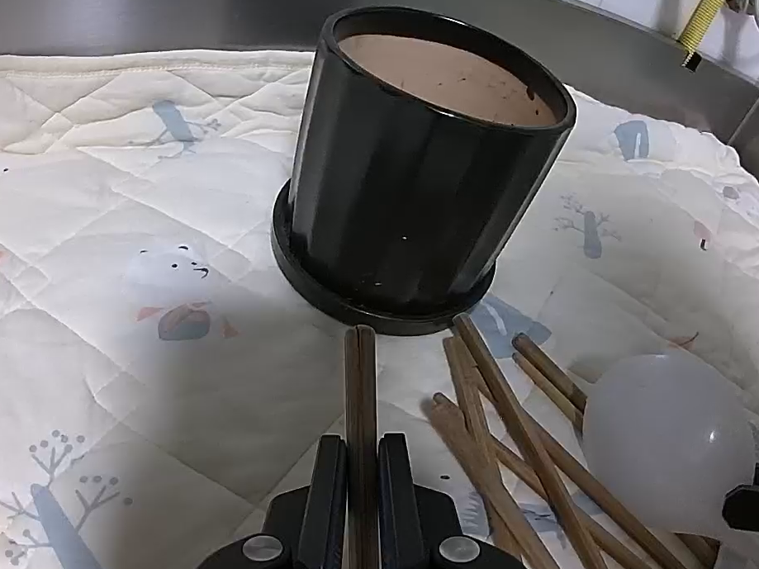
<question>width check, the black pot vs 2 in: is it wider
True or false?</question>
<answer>True.</answer>
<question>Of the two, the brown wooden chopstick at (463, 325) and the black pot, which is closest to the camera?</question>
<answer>black pot</answer>
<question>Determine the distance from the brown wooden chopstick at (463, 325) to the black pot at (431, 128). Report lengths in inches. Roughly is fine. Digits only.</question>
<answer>4</answer>
